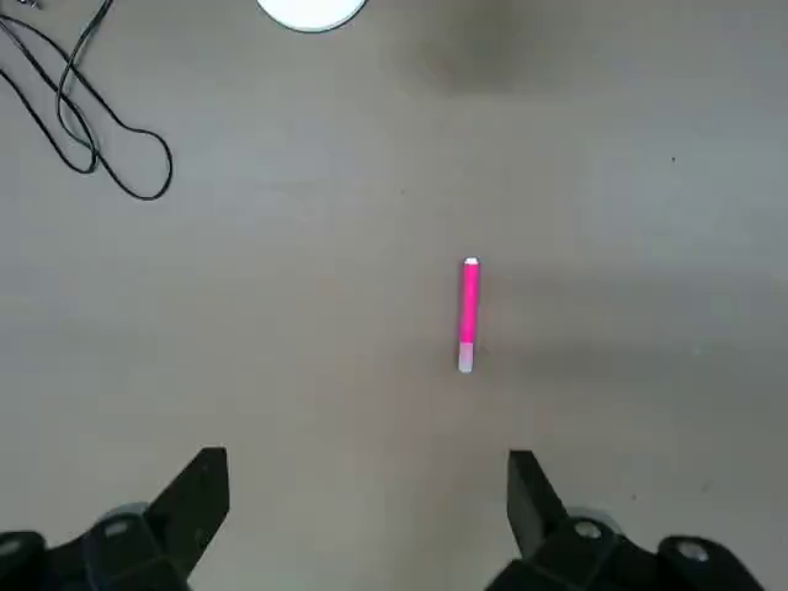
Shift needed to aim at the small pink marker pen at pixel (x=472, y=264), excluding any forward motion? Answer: 8.6 cm to the right; 4.5 cm up.
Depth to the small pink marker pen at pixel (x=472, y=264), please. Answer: Approximately 53.3 cm.
